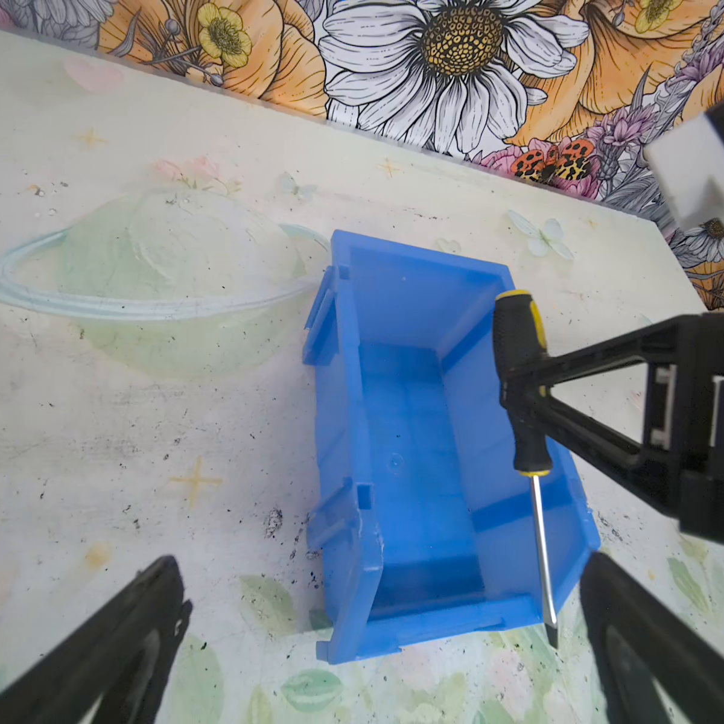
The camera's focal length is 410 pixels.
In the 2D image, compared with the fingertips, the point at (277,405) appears higher.
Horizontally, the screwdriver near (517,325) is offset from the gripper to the right.
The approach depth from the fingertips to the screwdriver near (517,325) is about 116 millimeters.
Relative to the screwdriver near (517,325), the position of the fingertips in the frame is lower.
